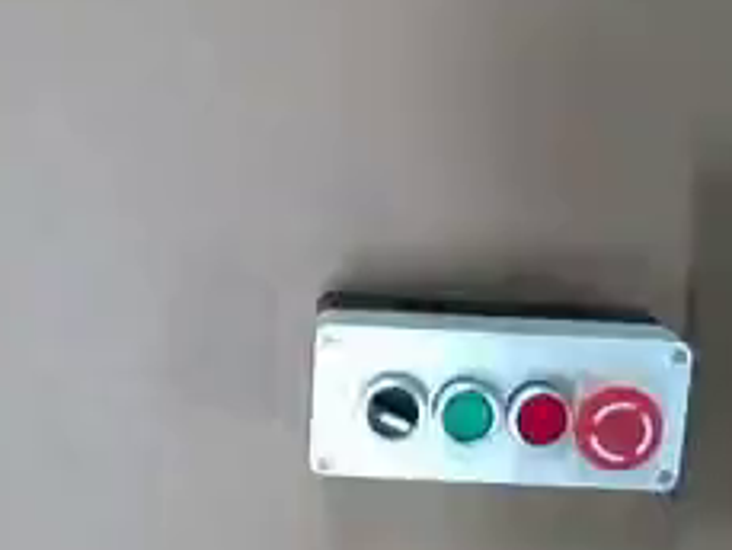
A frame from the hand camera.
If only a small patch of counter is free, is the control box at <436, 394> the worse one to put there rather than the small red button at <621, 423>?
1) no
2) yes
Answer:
2
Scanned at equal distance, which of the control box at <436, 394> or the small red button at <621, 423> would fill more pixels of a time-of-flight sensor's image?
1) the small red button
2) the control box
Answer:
2
